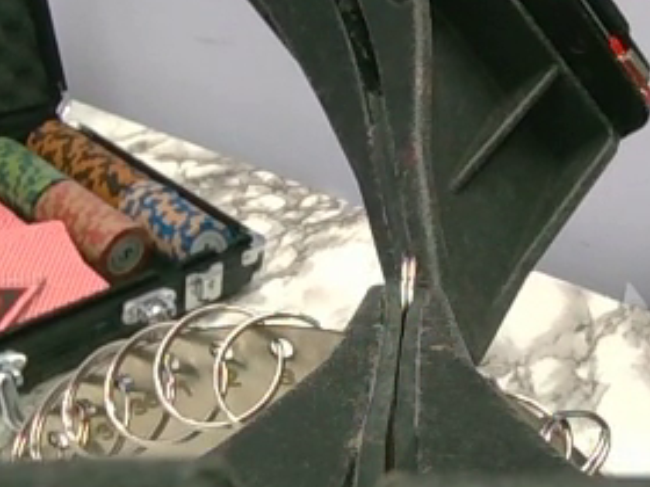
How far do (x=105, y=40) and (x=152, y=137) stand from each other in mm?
125

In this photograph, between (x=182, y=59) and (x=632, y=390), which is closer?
(x=632, y=390)

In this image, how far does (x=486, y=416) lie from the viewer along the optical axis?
0.300 ft

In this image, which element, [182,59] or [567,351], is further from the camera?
[182,59]

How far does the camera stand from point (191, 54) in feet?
2.68

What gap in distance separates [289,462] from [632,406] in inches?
21.12

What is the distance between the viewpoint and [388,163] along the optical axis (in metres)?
0.18

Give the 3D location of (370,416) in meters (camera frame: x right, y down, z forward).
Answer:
(0.005, 0.017, 0.093)

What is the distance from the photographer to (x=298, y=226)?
0.70m

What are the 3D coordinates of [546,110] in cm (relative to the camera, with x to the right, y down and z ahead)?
(5.2, -3.1, 20.9)

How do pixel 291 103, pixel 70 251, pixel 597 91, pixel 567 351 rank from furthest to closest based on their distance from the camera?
pixel 291 103
pixel 567 351
pixel 70 251
pixel 597 91

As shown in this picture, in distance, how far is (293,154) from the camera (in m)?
0.81

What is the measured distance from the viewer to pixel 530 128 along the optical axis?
0.21 m

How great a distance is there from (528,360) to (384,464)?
53.6cm

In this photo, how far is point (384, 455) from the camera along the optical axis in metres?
0.08

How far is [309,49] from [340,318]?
1.345 feet

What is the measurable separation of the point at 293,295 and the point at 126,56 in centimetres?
34.1

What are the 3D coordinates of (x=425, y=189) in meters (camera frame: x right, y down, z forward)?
(0.020, -0.011, 0.176)

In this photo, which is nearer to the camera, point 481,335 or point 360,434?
point 360,434

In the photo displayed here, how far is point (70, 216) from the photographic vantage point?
585 mm

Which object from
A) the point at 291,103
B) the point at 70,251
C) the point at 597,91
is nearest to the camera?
the point at 597,91

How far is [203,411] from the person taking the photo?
52.9 centimetres

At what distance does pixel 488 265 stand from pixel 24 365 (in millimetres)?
358
